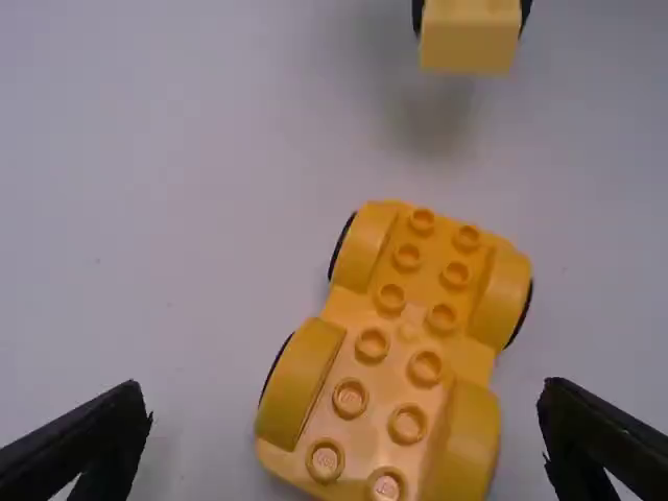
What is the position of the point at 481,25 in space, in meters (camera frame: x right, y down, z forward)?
(0.046, -0.076, 0.134)

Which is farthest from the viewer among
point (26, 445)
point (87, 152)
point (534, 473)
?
point (87, 152)

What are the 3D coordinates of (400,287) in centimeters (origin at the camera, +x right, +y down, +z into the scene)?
(1.7, 1.0, 12.3)

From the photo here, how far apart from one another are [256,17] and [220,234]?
0.17 metres

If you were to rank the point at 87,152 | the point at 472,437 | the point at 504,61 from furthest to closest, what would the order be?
1. the point at 87,152
2. the point at 504,61
3. the point at 472,437

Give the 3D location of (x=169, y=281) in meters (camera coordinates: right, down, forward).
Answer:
(-0.063, 0.010, 0.147)

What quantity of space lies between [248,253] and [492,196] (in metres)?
0.11

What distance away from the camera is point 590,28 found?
0.27 meters

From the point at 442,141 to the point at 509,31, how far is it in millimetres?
66

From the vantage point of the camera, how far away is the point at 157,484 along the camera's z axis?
4.42 inches

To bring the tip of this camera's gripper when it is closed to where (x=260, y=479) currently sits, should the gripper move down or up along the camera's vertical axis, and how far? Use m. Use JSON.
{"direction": "down", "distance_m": 0.029}

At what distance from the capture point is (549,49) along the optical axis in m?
0.25

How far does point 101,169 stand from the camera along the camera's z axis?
6.90 inches

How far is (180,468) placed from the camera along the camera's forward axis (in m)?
0.12

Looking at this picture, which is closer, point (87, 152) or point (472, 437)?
point (472, 437)

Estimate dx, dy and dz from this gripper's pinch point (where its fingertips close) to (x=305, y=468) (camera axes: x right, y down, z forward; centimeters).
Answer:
(-1.0, 1.8, 0.5)

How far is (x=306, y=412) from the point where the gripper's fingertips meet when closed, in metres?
0.01

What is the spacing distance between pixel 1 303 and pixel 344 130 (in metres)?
0.15

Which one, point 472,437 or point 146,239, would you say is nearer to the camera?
point 472,437

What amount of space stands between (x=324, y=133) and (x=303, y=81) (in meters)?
0.04

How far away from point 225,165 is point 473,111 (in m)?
0.13

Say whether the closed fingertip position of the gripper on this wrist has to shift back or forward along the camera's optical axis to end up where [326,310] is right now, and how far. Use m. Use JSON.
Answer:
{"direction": "forward", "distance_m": 0.027}

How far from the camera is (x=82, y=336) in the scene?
5.28 inches

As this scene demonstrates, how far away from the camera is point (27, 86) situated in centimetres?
20.3

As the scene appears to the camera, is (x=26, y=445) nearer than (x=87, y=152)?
Yes

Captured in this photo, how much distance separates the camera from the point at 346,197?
0.570 feet

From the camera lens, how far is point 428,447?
101mm
